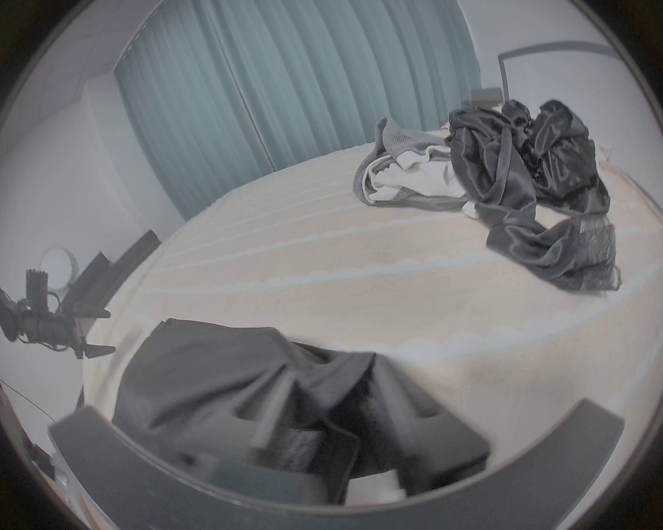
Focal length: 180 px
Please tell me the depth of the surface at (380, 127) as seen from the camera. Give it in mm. Roughly 238 mm.
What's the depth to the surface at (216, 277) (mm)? Roughly 254 mm.
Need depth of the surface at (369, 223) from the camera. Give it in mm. Roughly 222 mm.
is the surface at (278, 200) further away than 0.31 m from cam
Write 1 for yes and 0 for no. 1
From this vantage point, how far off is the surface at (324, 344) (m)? Roughly 0.122 m.
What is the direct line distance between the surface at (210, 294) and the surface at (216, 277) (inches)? Roughly 1.5 in.
